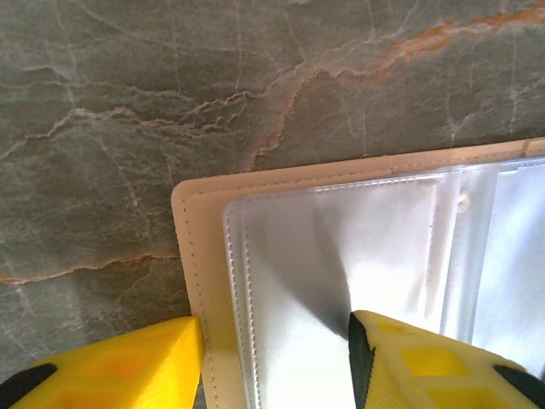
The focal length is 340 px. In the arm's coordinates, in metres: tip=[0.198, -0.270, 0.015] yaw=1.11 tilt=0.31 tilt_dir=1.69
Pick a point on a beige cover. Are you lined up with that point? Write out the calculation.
Beige cover: at (199, 199)
Going straight down, the gripper lands at: (269, 322)
Error right in the image: about -0.017 m
Error up in the image: about 0.037 m
Image right, in the arm's axes = (cos(yaw), sin(yaw)) = (cos(1.11), sin(1.11)) = (0.445, 0.896)
Image up, in the arm's axes = (-sin(yaw), cos(yaw)) = (-0.896, 0.445)
Move = error right * image right + error up * image up = -0.017 * (0.445, 0.896) + 0.037 * (-0.896, 0.445) = (-0.041, 0.001) m
Goal = tip + move = (0.198, -0.270) + (-0.041, 0.001) = (0.157, -0.269) m
Length of the move = sqrt((-0.041)^2 + 0.001^2) = 0.041 m
Lined up (within 0.02 m)? 0.041 >= 0.02, so no
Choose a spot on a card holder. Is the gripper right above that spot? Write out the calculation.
Card holder: at (398, 247)
Going straight down, the gripper lands at: (269, 322)
Error right in the image: about 0.040 m
Error up in the image: about 0.019 m
Image right, in the arm's axes = (cos(yaw), sin(yaw)) = (cos(1.11), sin(1.11)) = (0.445, 0.896)
Image up, in the arm's axes = (-sin(yaw), cos(yaw)) = (-0.896, 0.445)
Move = error right * image right + error up * image up = 0.040 * (0.445, 0.896) + 0.019 * (-0.896, 0.445) = (0.001, 0.044) m
Goal = tip + move = (0.198, -0.270) + (0.001, 0.044) = (0.199, -0.226) m
Length of the move = sqrt(0.001^2 + 0.044^2) = 0.044 m
Lined up (within 0.02 m)? 0.044 >= 0.02, so no
